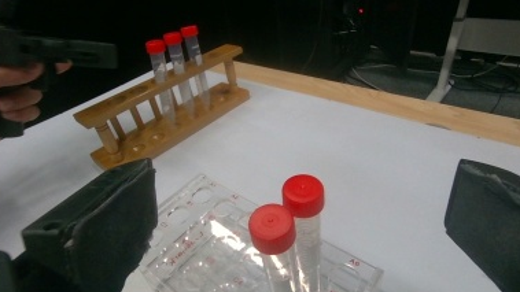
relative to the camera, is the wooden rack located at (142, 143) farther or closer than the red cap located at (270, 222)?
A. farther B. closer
A
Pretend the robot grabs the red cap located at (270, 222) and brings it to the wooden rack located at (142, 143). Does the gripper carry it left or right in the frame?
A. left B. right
A
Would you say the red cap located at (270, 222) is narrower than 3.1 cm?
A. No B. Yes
B
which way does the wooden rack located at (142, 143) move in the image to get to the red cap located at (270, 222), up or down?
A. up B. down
B
